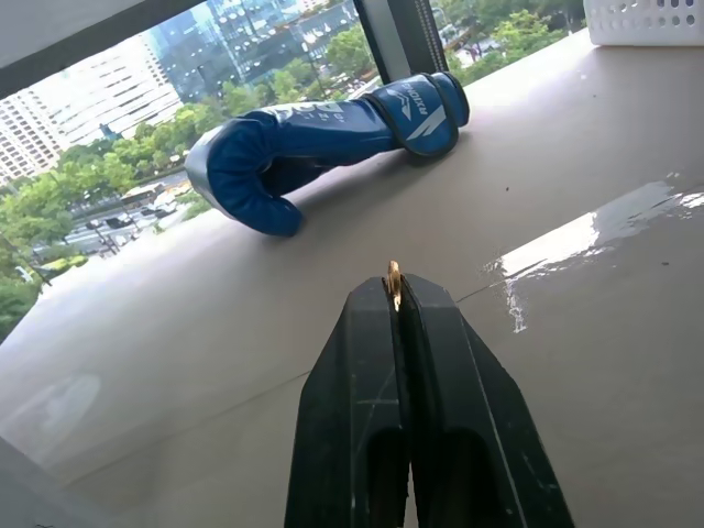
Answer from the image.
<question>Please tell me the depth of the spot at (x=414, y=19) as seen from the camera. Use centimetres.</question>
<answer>Maybe 71.1 centimetres.</answer>
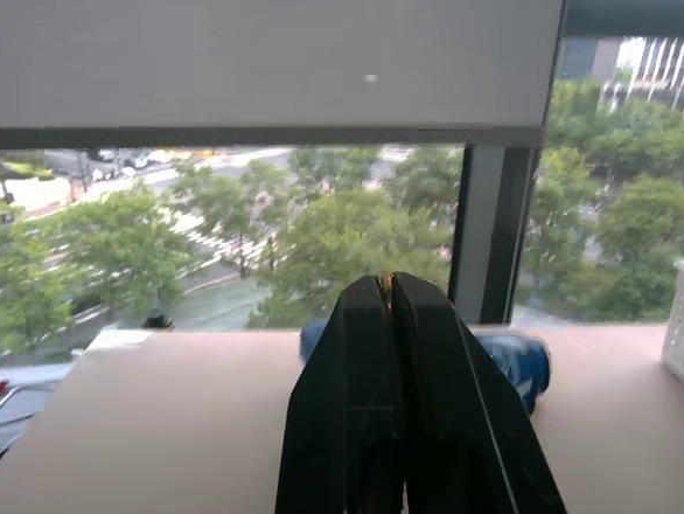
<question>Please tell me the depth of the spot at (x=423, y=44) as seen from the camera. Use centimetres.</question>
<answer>Maybe 52.5 centimetres.</answer>
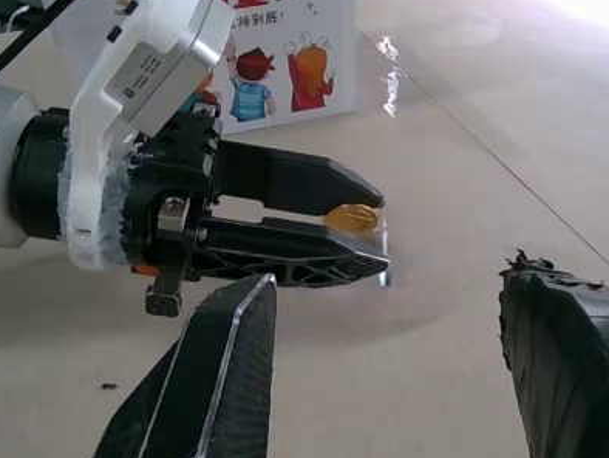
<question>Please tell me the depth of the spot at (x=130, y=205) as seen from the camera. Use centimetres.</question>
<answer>Maybe 20.1 centimetres.</answer>
